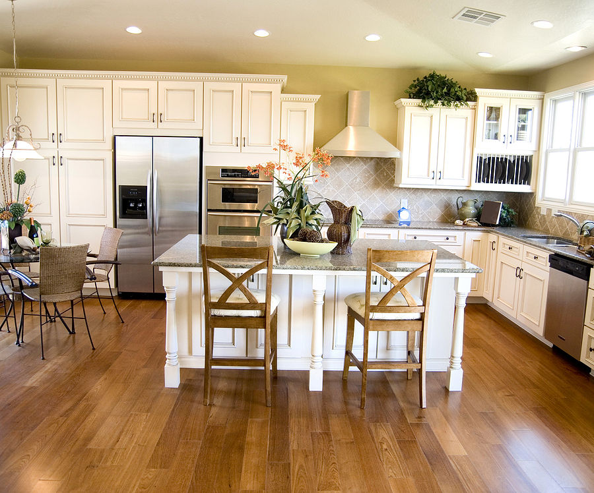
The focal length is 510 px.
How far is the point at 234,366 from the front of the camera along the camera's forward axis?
299 cm

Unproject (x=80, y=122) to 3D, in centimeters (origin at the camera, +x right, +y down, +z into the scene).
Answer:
(-228, -131, 535)

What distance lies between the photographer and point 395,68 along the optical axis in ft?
19.2

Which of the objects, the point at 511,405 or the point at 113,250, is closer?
the point at 511,405

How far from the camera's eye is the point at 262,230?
5414 millimetres

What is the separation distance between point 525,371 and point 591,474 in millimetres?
1382

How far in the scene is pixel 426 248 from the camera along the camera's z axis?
3.78 m

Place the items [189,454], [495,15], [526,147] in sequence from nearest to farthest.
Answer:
[189,454] < [495,15] < [526,147]

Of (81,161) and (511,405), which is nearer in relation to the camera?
(511,405)

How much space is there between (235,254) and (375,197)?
354 centimetres

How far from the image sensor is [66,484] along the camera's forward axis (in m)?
2.23

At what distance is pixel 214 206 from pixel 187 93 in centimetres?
121

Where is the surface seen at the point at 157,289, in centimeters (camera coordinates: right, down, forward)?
(-151, 46, 550)

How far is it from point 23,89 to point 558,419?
223 inches

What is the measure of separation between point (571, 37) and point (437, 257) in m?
2.33

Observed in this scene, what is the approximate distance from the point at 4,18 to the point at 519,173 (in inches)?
211

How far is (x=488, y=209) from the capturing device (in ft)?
19.0

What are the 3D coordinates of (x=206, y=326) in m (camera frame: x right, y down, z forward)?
(-0.53, 0.47, 2.96)

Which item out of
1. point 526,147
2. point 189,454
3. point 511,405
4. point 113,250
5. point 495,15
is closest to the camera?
point 189,454

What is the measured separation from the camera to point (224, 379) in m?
3.41

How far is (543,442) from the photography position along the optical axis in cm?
271

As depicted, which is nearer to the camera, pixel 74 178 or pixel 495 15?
pixel 495 15

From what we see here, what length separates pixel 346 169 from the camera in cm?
596
